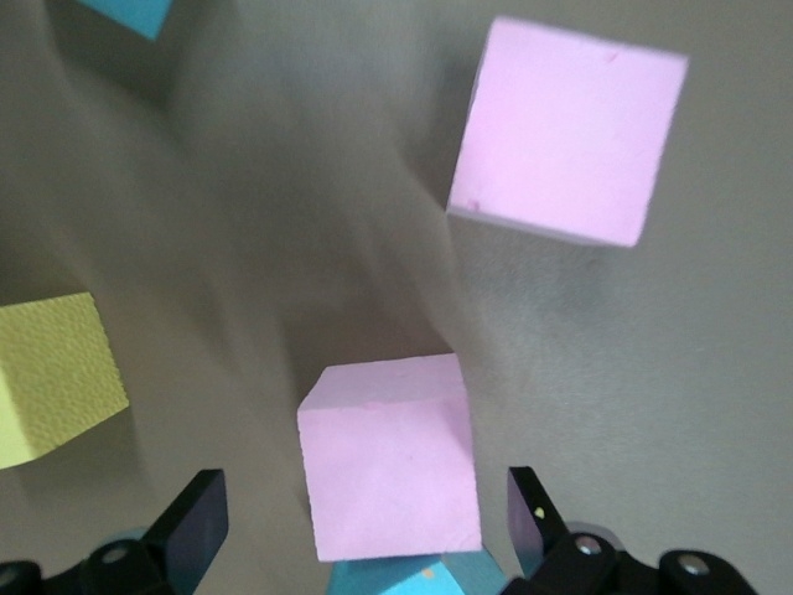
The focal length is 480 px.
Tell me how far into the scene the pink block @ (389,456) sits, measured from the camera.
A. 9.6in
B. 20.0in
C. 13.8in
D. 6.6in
D
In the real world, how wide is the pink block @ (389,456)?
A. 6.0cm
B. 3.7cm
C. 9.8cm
A
